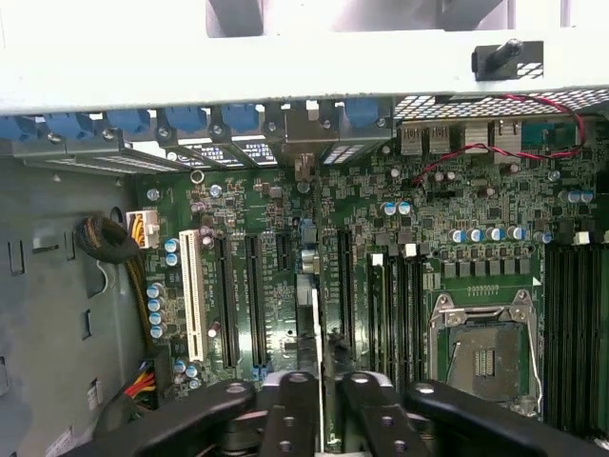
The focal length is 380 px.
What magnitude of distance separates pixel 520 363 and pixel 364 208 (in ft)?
0.513

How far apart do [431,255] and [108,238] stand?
0.200 meters

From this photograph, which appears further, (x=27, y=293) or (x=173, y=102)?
(x=27, y=293)

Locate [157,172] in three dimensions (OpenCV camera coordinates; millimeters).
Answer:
(-94, -39, 241)

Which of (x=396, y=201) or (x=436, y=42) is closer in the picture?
(x=436, y=42)

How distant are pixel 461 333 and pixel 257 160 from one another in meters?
0.182

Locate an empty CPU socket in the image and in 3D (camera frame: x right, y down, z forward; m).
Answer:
(484, 352), at (0.127, 0.084, 0.261)

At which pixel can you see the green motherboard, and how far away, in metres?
[456, 209], 0.253 metres

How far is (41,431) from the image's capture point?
15.9 cm

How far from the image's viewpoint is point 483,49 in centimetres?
9.9

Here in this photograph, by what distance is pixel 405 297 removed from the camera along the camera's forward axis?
0.256 metres

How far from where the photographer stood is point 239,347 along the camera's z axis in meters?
0.257

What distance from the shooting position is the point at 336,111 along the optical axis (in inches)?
5.52

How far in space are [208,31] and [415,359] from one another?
0.269m

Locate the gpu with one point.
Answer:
[318,323]

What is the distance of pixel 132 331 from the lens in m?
0.244

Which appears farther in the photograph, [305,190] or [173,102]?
[305,190]

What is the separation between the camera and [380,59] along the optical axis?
99 millimetres

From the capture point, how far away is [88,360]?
0.646 ft

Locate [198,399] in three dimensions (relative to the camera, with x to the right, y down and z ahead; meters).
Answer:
(-0.026, 0.042, 0.093)
